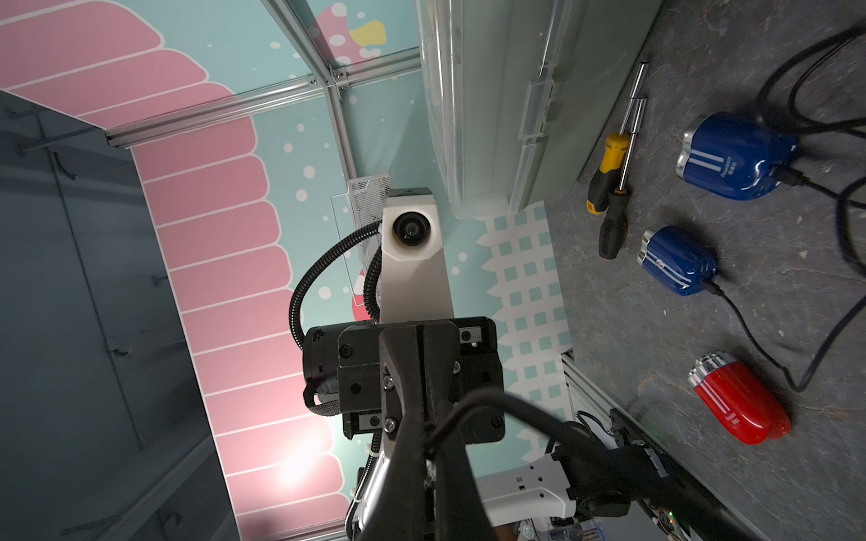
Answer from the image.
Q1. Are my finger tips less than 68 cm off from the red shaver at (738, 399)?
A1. yes

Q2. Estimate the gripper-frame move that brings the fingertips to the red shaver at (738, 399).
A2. right by 28.0 cm, down by 13.7 cm, forward by 13.2 cm

